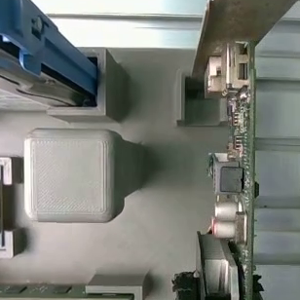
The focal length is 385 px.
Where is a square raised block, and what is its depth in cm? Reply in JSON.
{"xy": [72, 174], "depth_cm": 11.5}
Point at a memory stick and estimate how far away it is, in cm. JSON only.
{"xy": [21, 290], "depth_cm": 24.0}
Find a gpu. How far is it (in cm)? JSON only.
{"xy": [240, 182], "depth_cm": 12.9}
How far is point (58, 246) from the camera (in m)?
0.257
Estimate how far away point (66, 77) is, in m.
0.169
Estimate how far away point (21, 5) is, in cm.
11.2
